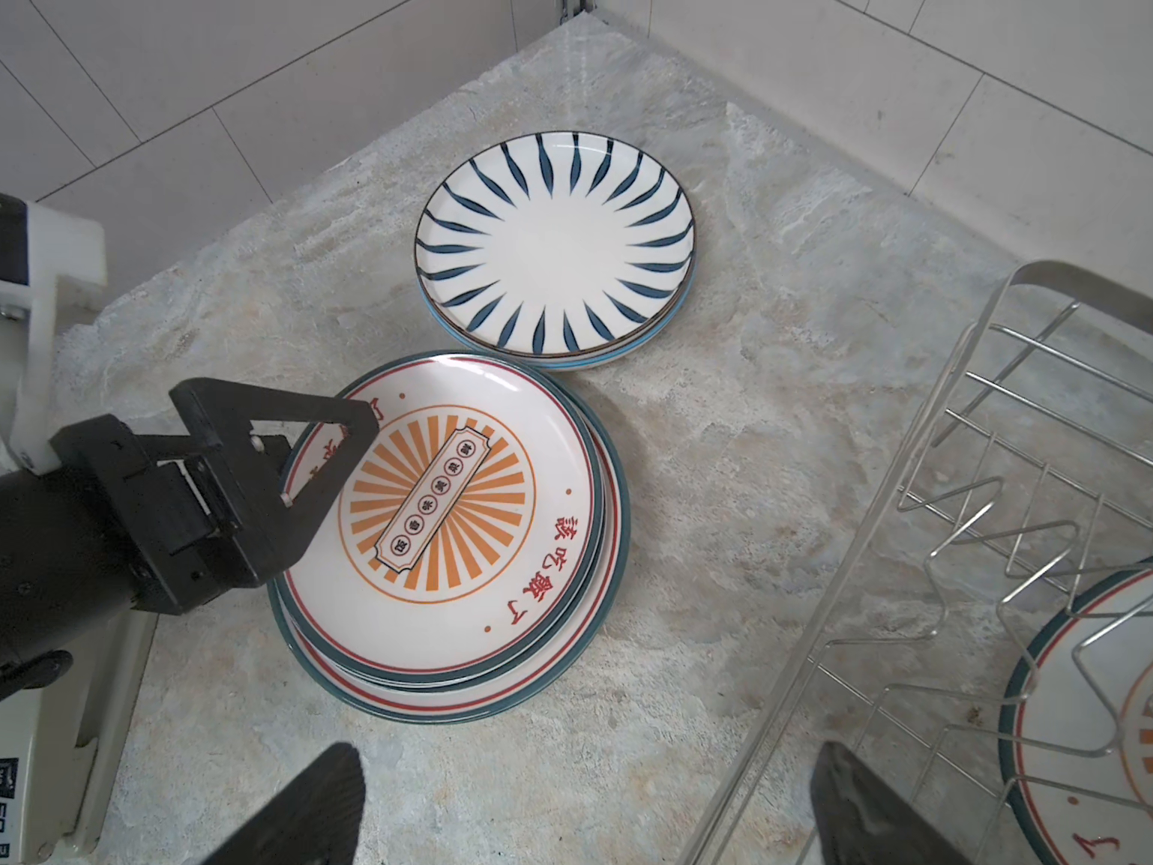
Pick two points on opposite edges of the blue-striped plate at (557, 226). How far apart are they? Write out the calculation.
Real size ≈ 20.3 cm
Edges: (414, 249), (694, 249)
Size in pixels = 694 - 414 = 280 px
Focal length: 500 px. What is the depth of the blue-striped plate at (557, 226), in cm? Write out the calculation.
Distance = focal length × real size / size in pixels = 500 × 20.3 / 280 = 36.2 cm
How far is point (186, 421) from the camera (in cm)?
17.3
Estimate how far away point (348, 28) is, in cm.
44.2
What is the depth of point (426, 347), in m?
0.37
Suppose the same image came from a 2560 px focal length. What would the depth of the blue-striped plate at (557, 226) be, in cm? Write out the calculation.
Distance = focal length × real size / size in pixels = 2560 × 20.3 / 280 = 185.6 cm
